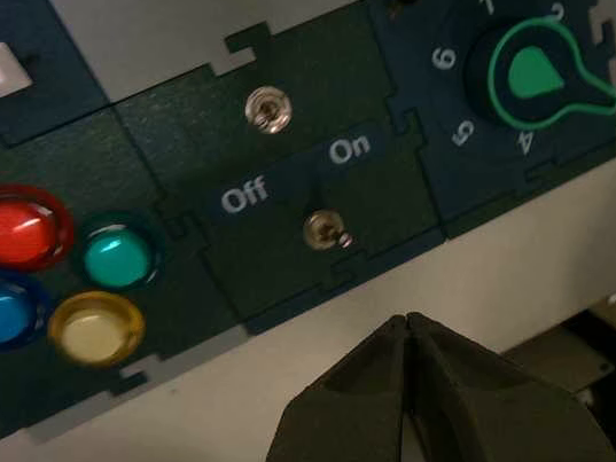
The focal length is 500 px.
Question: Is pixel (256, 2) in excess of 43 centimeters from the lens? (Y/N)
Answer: N

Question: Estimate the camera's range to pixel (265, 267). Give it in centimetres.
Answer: 21.6 centimeters

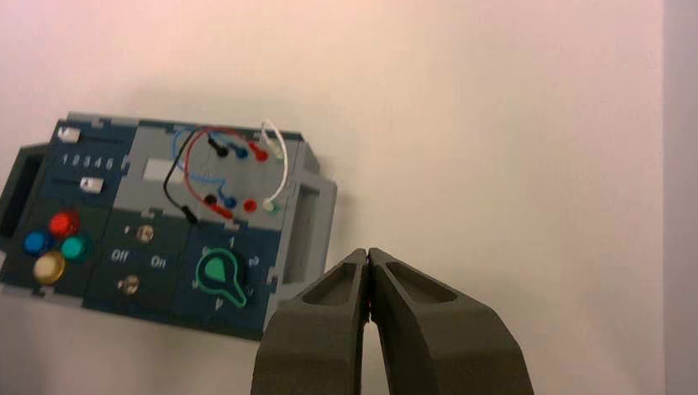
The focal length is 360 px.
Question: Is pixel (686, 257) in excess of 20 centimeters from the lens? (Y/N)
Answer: Y

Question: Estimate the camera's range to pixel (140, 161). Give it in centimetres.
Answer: 40.8 centimeters

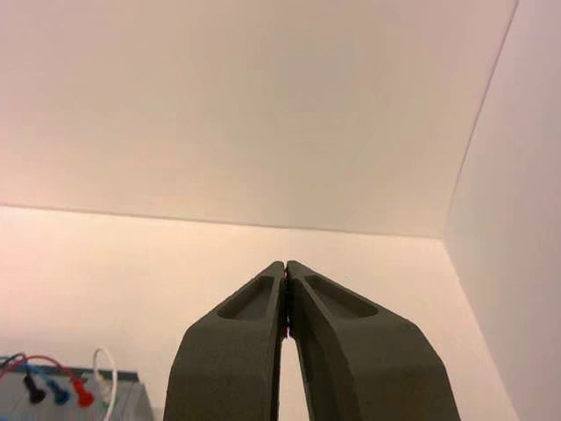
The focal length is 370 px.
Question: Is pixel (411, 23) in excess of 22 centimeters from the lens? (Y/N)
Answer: Y

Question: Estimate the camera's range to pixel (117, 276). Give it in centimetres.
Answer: 57.6 centimeters

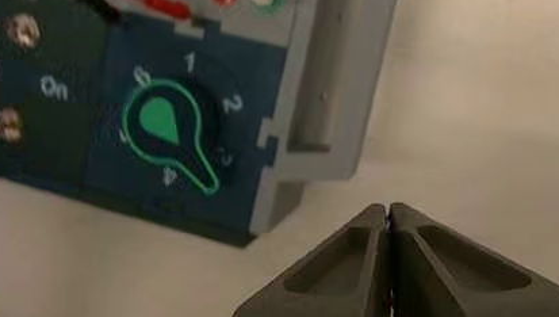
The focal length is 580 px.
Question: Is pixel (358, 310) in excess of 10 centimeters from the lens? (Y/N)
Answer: N

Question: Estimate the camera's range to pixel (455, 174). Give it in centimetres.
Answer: 36.0 centimeters

